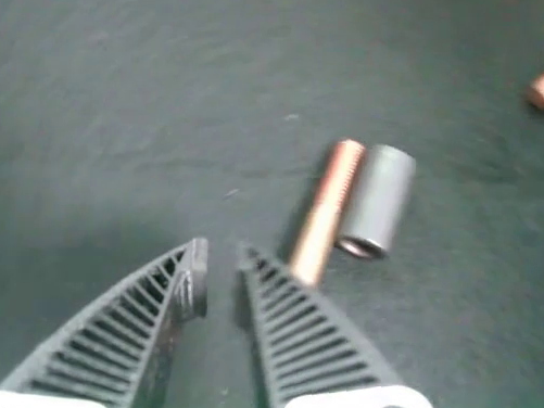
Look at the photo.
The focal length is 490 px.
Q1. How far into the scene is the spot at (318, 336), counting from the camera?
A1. Around 94 mm

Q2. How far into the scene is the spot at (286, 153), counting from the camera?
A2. Around 179 mm

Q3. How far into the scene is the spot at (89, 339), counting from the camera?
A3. Around 92 mm

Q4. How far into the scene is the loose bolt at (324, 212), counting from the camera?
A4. Around 161 mm

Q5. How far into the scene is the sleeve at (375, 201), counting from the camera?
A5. Around 159 mm

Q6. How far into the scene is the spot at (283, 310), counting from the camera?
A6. Around 101 mm

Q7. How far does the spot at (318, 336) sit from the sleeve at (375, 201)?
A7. Around 75 mm

